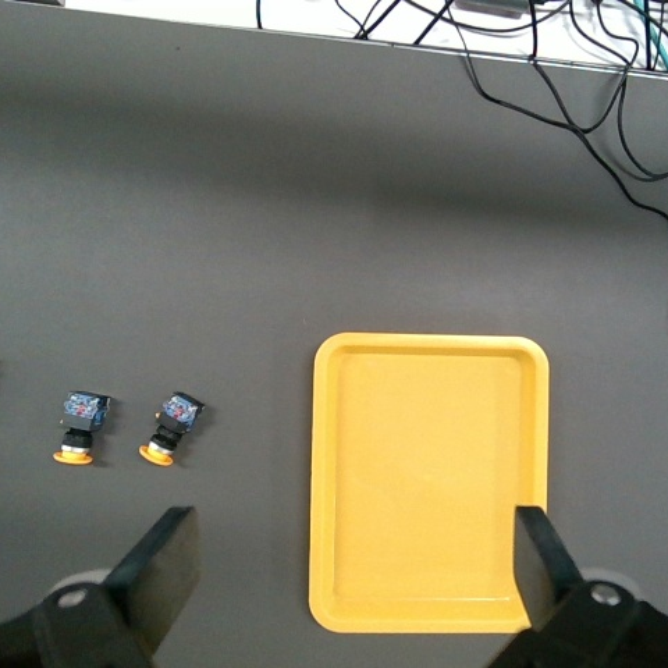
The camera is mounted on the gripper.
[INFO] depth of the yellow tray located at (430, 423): 63 cm
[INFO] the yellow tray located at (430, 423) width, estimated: 26 cm
